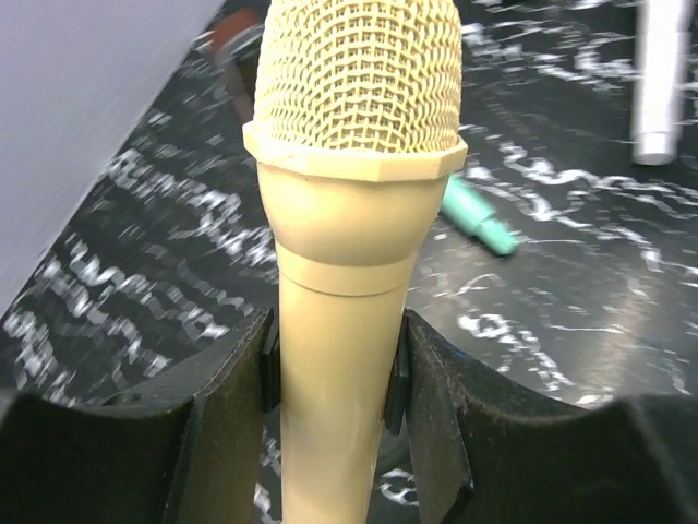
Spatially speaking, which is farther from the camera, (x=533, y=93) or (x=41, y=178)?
(x=41, y=178)

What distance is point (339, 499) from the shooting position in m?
0.13

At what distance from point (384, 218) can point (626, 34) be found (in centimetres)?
52.8

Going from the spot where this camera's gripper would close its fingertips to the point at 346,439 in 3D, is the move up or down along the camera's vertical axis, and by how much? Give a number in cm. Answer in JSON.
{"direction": "down", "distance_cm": 3.2}

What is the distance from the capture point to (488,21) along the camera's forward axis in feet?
1.64

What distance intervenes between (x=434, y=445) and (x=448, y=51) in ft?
0.27

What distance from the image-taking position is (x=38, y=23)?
45.1 centimetres

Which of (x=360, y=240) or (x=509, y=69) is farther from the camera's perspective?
(x=509, y=69)

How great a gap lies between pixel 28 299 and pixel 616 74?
73.9cm

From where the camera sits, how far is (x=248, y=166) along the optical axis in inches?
20.51

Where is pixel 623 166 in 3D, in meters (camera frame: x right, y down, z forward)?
(0.277, -0.097, 0.414)

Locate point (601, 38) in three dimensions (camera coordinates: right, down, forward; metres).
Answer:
(0.284, -0.247, 0.460)

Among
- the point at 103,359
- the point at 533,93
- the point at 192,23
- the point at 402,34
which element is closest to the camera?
the point at 402,34

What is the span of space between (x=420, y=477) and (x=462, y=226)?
0.34 m

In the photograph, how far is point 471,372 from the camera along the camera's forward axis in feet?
0.29

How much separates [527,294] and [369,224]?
1.170ft

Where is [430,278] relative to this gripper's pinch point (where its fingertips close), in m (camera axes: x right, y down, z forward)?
(0.091, -0.005, 0.278)

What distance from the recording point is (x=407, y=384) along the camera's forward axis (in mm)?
120

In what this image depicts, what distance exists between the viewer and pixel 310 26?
0.08 m

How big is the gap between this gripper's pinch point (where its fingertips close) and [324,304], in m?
0.05

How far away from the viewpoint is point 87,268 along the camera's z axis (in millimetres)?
535

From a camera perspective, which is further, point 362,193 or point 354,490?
point 354,490

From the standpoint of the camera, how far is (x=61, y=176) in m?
0.54

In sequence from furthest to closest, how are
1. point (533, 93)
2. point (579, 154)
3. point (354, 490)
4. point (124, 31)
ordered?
point (124, 31)
point (533, 93)
point (579, 154)
point (354, 490)

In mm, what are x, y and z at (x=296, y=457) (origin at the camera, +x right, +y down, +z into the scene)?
(-14, 59, 131)

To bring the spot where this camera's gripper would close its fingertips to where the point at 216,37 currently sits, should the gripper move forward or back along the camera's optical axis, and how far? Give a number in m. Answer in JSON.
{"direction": "forward", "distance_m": 0.170}

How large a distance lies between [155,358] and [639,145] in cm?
54.1
